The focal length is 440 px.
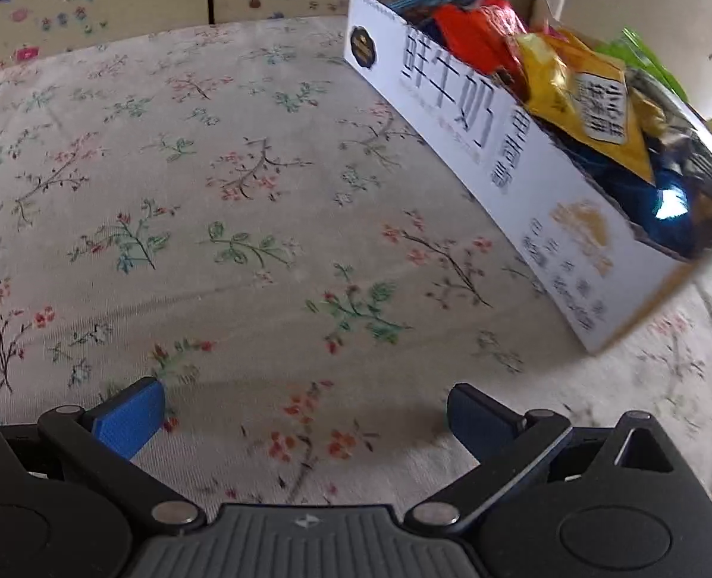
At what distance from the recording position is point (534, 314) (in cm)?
18.8

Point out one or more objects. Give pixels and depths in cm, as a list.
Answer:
- carton [498, 143]: 19.3 cm

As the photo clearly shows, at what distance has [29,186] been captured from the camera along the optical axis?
7.76 inches

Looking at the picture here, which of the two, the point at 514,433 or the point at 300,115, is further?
the point at 300,115

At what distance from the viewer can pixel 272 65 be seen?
0.305 metres

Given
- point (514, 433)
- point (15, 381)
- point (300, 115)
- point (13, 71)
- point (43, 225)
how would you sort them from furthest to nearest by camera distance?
point (13, 71), point (300, 115), point (43, 225), point (15, 381), point (514, 433)

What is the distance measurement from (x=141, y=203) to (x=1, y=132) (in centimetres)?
16.7

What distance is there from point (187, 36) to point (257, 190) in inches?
9.93

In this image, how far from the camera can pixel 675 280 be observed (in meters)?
0.129

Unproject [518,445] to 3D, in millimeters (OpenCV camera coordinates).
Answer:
(32, 30, 78)

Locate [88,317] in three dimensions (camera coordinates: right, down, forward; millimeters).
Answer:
(-109, 12, 157)

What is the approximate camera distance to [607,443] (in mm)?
74

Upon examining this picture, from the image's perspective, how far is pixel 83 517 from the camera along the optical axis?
0.157ft

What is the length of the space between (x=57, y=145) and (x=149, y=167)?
7.9 centimetres

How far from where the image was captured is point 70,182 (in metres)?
0.202

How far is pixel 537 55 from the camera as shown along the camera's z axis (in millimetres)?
172

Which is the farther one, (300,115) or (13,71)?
(13,71)

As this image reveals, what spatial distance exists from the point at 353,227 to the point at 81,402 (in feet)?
0.455
